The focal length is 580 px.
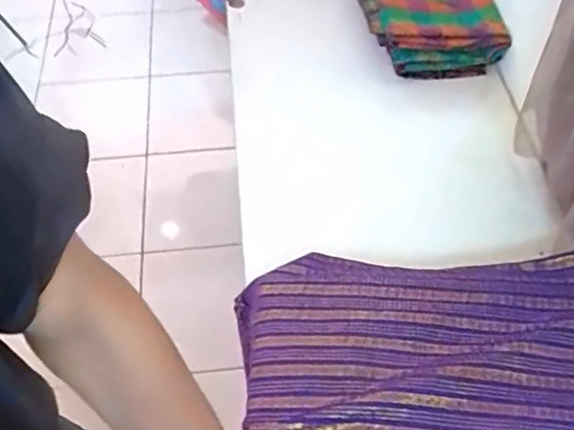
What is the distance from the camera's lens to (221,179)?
223.1cm

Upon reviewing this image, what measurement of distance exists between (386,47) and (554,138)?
15.47 inches

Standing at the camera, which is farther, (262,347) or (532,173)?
(532,173)

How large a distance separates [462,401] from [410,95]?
24.83 inches

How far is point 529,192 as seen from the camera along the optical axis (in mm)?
868

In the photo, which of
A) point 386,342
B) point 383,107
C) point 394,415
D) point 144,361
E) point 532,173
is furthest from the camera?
point 383,107

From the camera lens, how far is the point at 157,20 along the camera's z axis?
273.7 cm

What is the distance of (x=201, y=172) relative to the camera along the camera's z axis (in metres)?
2.27

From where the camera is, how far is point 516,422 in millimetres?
552

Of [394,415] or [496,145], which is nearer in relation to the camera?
[394,415]

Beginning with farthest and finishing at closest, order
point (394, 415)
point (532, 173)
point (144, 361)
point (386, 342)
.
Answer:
point (532, 173), point (386, 342), point (394, 415), point (144, 361)

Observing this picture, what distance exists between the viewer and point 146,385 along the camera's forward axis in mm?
396

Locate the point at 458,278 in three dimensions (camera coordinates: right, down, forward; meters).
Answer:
(0.203, 0.076, 0.666)

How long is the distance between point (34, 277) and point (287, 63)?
969 millimetres

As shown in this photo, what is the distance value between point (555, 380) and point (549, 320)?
72mm

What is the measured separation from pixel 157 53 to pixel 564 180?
7.360 ft

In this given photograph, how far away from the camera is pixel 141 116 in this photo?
272.3 cm

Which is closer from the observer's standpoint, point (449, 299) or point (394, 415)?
point (394, 415)

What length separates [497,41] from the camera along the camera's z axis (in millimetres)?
1025

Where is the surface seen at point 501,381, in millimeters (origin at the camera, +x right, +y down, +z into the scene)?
(223, 174, 572)

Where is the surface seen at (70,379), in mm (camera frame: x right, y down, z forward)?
(-141, 108, 373)

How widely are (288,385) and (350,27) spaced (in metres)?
0.79

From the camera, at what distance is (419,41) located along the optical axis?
103.2 centimetres
